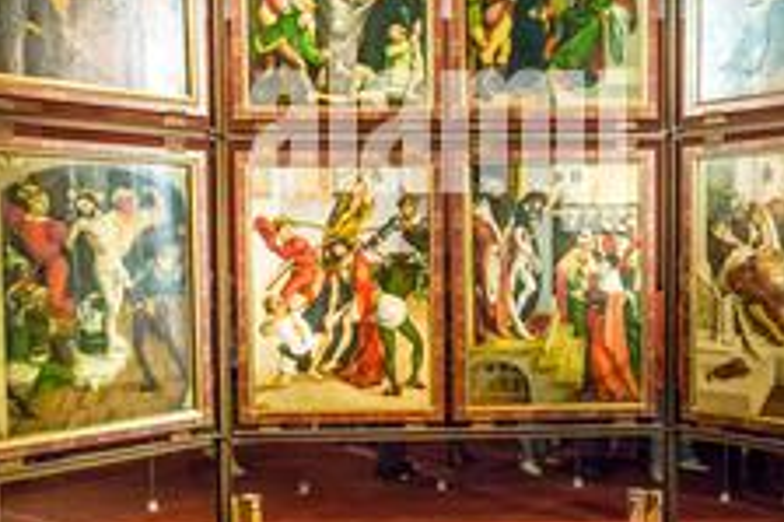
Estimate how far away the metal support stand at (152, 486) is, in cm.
378.7
